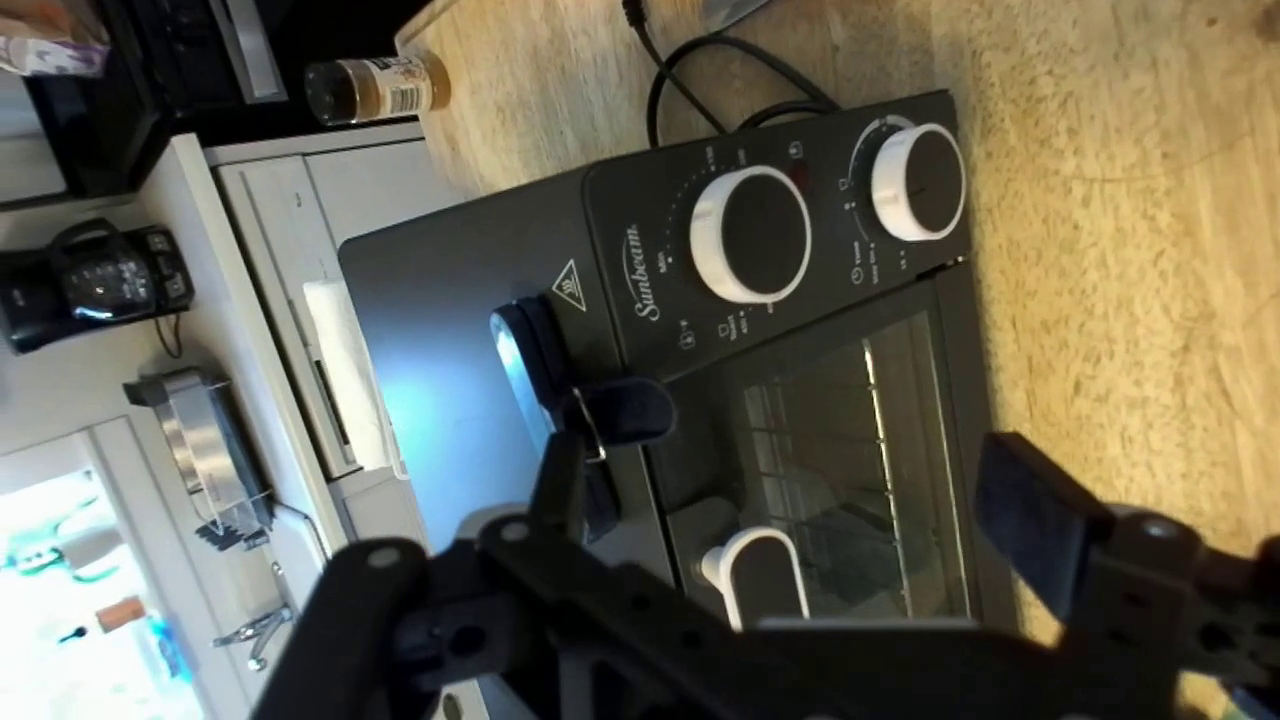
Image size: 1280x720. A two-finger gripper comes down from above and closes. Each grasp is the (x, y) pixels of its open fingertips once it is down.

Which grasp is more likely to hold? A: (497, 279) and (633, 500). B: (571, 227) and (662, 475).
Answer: A

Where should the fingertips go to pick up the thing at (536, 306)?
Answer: [[532, 253], [619, 481]]

